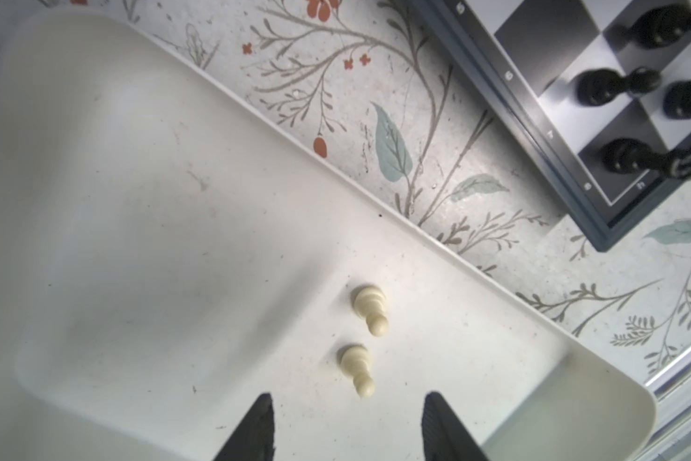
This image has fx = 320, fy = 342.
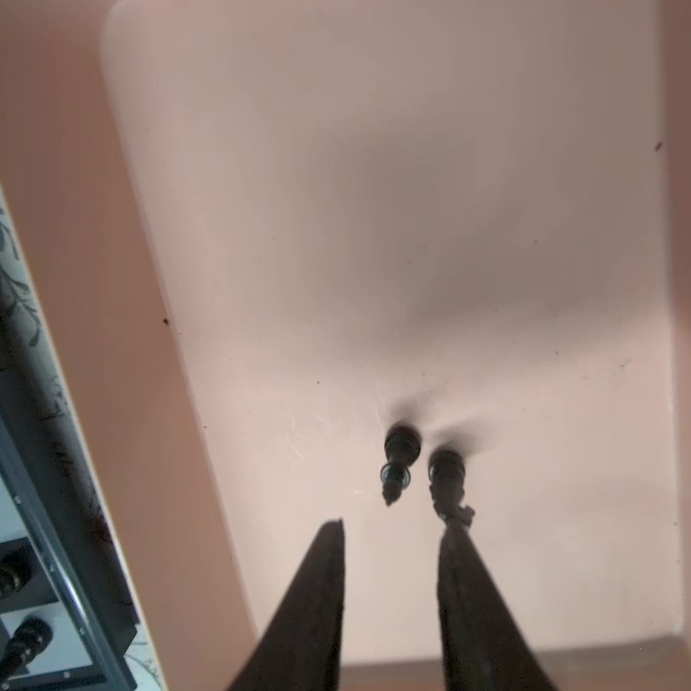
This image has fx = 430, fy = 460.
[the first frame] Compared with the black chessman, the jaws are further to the left in the image.
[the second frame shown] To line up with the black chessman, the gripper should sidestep left.
